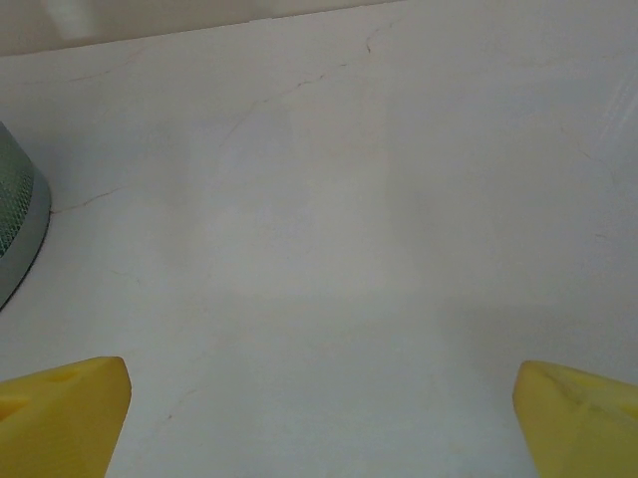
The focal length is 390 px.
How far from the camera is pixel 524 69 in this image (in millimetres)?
265

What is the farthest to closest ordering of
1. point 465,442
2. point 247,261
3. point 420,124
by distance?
point 420,124
point 247,261
point 465,442

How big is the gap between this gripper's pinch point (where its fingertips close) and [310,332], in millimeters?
73

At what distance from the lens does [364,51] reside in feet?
1.022

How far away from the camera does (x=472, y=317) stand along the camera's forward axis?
16.0 cm

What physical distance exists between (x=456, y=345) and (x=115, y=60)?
38.2cm

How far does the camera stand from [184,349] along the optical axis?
17.0cm

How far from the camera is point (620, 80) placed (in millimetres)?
243

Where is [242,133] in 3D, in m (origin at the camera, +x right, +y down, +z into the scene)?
(-0.050, -0.071, 0.263)

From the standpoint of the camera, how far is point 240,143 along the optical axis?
256 millimetres

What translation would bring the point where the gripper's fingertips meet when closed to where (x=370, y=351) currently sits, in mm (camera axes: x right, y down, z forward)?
(20, 12, 64)

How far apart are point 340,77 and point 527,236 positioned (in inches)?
7.16

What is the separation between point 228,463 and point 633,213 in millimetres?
205

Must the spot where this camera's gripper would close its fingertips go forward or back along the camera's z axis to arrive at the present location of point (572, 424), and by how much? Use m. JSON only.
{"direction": "back", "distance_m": 0.019}

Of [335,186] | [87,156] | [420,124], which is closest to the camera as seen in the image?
[335,186]

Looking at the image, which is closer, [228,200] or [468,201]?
[468,201]

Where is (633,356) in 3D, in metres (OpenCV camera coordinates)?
(0.116, 0.043, 0.142)

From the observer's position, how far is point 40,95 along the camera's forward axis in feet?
1.113

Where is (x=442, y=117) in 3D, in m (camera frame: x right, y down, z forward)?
(0.079, -0.077, 0.245)

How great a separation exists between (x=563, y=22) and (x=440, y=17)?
0.094m

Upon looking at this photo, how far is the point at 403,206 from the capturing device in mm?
202

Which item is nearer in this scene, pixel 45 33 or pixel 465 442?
pixel 465 442

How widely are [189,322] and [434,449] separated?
0.371 ft

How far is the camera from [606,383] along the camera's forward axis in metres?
0.078

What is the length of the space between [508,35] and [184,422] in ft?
1.103

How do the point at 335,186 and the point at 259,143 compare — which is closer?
the point at 335,186

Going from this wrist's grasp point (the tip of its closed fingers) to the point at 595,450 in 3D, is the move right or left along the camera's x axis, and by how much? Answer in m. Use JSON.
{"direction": "right", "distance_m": 0.048}
